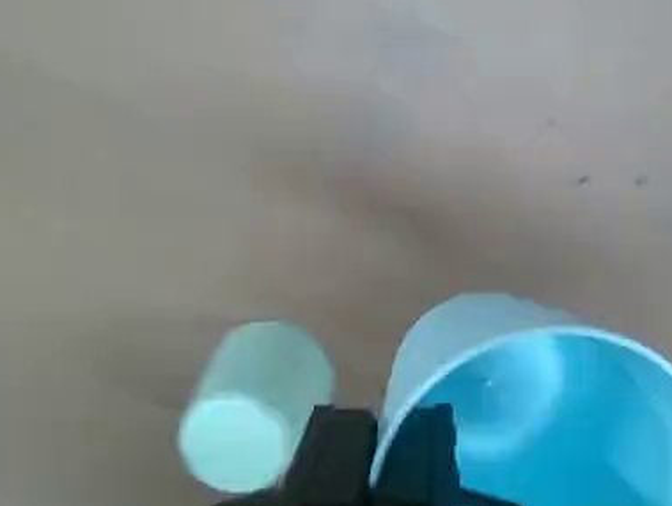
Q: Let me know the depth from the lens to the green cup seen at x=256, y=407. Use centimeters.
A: I'd say 35.0 cm.
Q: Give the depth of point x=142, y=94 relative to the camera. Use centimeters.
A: Approximately 40.4 cm.
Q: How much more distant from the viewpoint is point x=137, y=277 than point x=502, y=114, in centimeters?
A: I'd say 6.0 cm.
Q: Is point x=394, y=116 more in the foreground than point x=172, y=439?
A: Yep
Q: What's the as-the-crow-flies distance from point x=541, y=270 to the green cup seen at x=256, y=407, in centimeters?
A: Roughly 17.6 cm.
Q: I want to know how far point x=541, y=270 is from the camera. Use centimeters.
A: About 39.1 cm.
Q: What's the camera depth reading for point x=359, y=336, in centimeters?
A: Approximately 41.9 cm.
